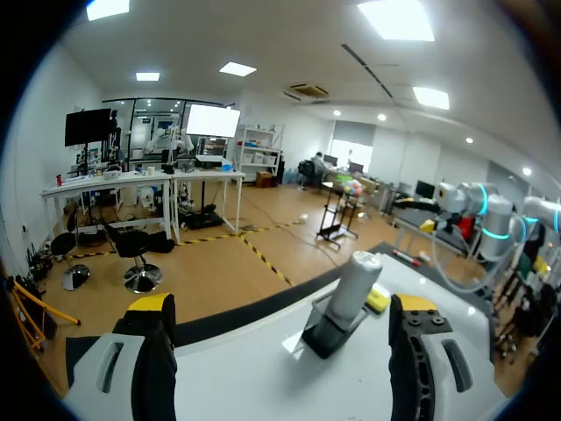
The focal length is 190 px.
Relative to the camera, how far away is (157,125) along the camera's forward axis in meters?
3.967

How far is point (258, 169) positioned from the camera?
4916 millimetres

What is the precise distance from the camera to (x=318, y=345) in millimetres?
258

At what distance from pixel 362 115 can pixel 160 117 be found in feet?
18.508

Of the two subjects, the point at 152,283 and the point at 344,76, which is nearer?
the point at 152,283

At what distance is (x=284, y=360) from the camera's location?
9.64 inches

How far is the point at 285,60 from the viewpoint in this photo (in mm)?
2238

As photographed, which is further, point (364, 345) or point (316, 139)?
point (316, 139)

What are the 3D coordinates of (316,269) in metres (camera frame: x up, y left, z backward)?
(-0.537, -0.327, -1.823)

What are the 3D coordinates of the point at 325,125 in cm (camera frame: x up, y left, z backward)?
(294.7, -132.0, -539.7)

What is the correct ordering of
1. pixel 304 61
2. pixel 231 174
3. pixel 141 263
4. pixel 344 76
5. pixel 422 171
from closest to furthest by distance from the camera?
pixel 141 263 < pixel 231 174 < pixel 304 61 < pixel 344 76 < pixel 422 171

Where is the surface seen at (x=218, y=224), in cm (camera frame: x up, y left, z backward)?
(-9.3, 86.6, -233.2)

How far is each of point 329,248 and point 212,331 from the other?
213.4 centimetres

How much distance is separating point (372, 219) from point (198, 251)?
11.767ft

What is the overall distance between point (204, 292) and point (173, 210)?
3.877ft

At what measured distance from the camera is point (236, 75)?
3.035 metres

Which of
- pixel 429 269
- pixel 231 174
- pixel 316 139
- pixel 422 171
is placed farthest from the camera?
pixel 316 139

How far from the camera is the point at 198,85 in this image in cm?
359.5

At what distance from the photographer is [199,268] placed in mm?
1496

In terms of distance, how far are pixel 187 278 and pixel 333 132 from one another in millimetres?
5481

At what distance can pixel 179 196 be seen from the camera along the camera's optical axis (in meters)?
2.590

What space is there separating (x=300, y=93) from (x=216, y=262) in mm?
4222

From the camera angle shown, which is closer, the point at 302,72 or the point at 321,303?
the point at 321,303
